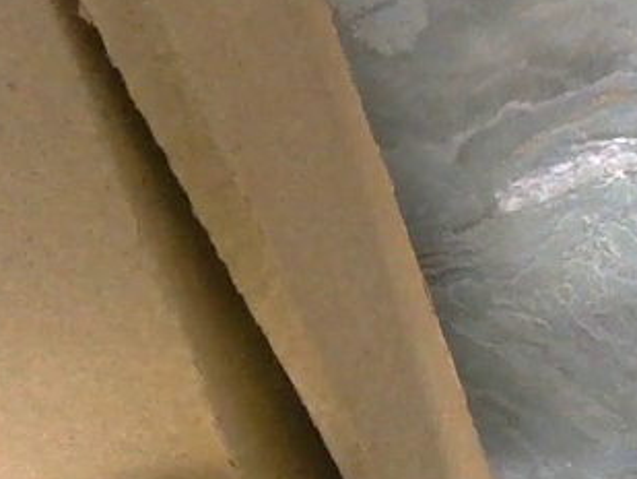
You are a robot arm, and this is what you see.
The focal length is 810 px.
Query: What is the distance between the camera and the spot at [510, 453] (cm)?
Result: I'd say 16.9 centimeters.
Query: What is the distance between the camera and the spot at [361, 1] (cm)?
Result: I'd say 12.1 centimeters.
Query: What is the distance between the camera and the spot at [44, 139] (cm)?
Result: I'd say 7.3 centimeters.
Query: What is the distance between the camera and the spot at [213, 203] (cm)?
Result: I'd say 7.7 centimeters.
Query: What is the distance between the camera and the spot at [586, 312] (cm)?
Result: I'd say 14.4 centimeters.
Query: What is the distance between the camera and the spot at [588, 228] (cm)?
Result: I'd say 13.4 centimeters.
